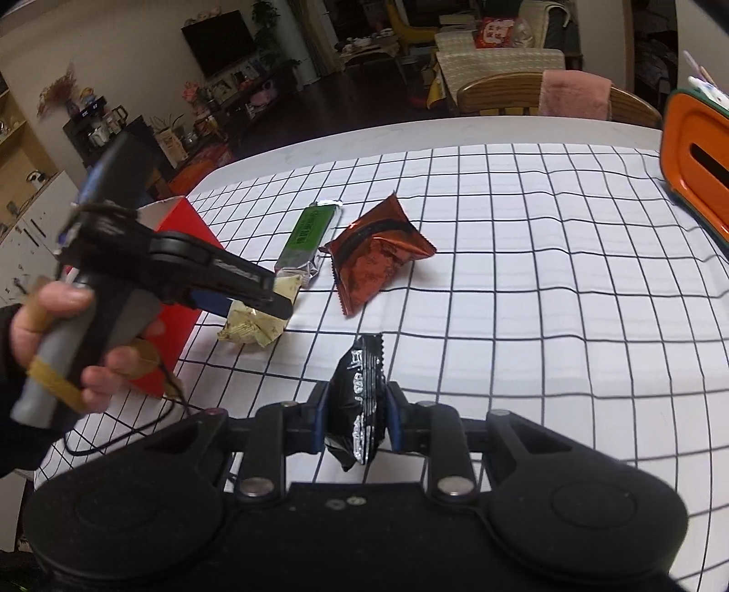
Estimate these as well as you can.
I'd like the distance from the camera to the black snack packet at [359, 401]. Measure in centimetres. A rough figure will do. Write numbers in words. Twelve centimetres
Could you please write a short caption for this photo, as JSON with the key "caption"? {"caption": "A gripper and shiny wrapped packets at a table with a checked cloth"}
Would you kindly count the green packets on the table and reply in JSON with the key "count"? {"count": 1}
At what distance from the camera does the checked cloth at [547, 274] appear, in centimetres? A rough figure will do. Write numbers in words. Twenty-six centimetres
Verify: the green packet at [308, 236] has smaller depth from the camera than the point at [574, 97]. Yes
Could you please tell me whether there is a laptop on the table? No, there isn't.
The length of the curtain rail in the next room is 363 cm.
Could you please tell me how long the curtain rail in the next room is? The curtain rail in the next room is 363 cm long.
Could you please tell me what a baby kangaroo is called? A joey.
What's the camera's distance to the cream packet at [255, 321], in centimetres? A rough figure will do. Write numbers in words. Twenty-eight centimetres
